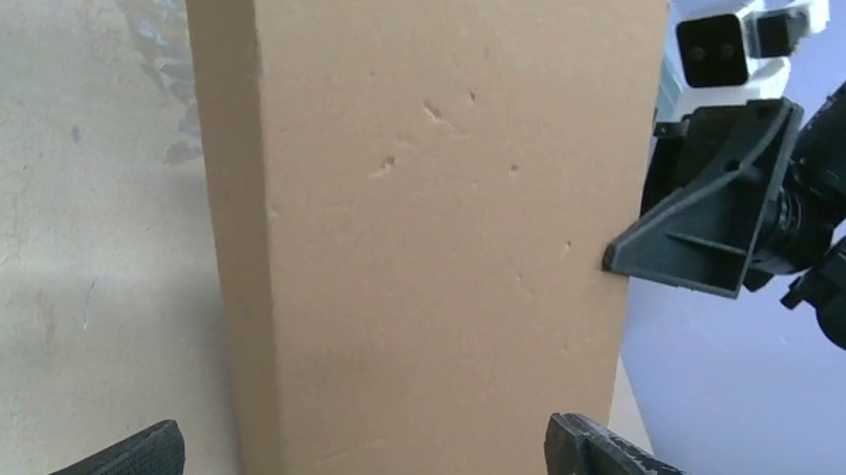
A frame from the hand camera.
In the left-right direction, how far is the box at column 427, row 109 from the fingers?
Right by 0.016 m.
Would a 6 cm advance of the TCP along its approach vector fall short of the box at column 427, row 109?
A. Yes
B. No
A
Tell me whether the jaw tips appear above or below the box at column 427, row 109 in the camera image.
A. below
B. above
A
